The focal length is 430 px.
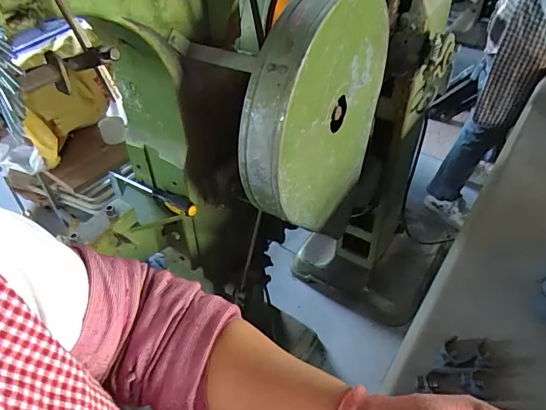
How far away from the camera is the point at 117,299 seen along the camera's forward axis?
30.9 cm

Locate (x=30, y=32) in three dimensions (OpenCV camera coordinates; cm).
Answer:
(-28.2, -20.1, 48.5)

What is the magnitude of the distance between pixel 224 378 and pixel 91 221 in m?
0.775

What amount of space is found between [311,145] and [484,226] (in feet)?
1.401

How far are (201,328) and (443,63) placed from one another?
865mm

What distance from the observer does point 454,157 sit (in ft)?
5.632

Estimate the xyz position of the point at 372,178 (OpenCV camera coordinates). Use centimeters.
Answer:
(27.2, -7.3, 119.6)

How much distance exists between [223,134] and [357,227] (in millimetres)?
859

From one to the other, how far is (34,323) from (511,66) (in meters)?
1.597

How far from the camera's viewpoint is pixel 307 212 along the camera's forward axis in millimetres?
818

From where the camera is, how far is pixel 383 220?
4.922 ft

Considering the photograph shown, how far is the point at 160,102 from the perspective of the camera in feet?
2.394

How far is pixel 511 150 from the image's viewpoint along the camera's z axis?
107.2cm

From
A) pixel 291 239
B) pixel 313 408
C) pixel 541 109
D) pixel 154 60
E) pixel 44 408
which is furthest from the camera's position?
pixel 291 239

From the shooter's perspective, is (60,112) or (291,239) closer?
(60,112)

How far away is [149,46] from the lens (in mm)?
627

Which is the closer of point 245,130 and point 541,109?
point 245,130

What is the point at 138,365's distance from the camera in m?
0.312

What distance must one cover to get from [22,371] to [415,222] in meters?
1.713

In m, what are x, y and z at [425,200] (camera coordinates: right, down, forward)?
(0.708, -0.020, 2.037)

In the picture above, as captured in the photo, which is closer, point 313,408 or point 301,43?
point 313,408

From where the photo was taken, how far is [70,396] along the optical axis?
23.1 centimetres

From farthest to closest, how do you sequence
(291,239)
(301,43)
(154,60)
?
(291,239), (154,60), (301,43)
